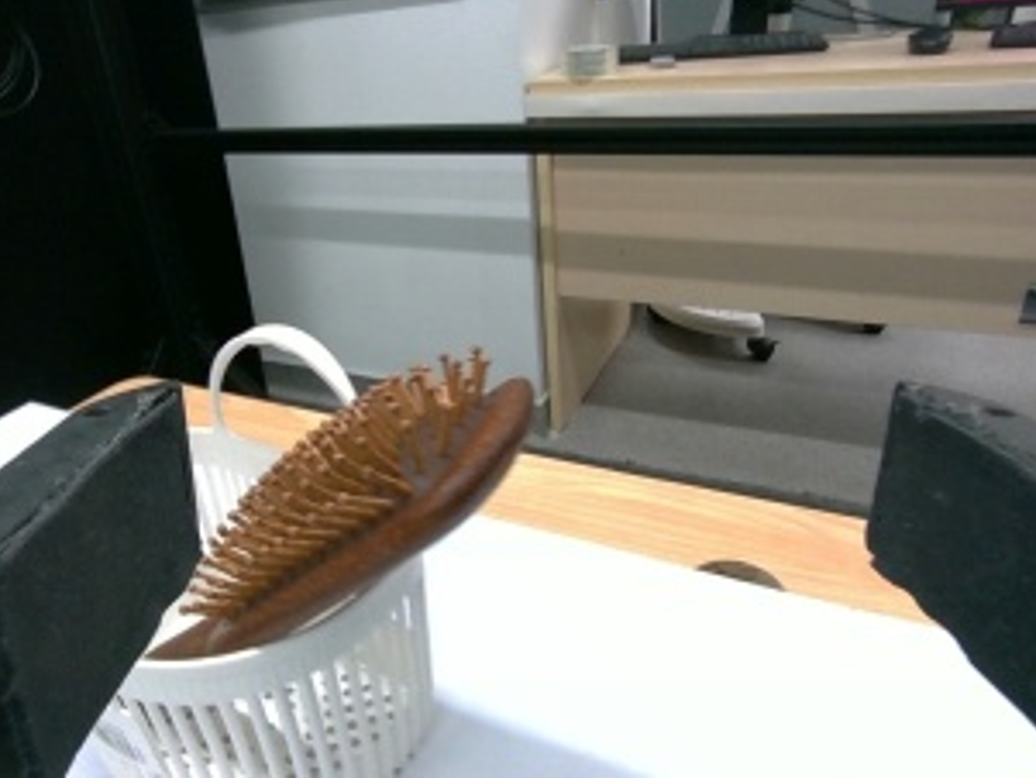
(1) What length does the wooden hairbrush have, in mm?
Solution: 125 mm or so.
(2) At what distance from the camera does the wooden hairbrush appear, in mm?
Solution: Approximately 194 mm.
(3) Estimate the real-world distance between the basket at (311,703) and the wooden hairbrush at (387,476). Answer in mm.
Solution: Close to 94 mm.
